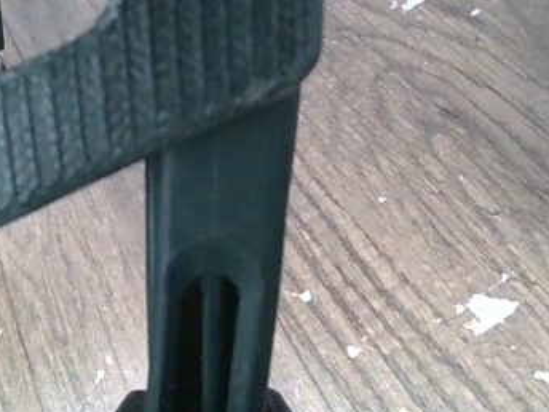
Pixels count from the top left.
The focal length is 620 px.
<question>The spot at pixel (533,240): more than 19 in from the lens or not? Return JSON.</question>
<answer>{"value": false}</answer>
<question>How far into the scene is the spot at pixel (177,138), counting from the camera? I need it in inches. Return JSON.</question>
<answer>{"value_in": 1.9}</answer>
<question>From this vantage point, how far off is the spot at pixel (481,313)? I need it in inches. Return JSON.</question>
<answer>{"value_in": 10.5}</answer>
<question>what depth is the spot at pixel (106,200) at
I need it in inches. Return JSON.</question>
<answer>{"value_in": 14.0}</answer>
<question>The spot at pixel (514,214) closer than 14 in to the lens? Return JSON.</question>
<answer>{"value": true}</answer>
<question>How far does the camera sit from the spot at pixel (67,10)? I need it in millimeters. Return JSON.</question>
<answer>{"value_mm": 426}</answer>
